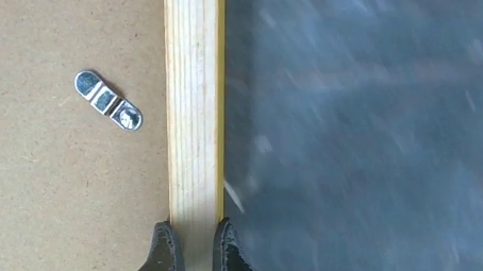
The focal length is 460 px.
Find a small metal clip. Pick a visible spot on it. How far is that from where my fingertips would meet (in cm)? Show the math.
Where the fingertips would meet: at (202, 234), depth: about 15.0 cm
Small metal clip: at (92, 87), depth: about 14.8 cm
Ahead = object depth - fingertip depth = 14.8 - 15.0 = -0.2 cm
Right of the fingertips: about -3.6 cm
Down from the fingertips: about -4.7 cm
Distance = sqrt(ahead^2 + right^2 + down^2) = sqrt((-0.2)^2 + (-3.6)^2 + (-4.7)^2) = 5.9 cm
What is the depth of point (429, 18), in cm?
13.4
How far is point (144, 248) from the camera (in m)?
0.16
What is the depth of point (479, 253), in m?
0.15
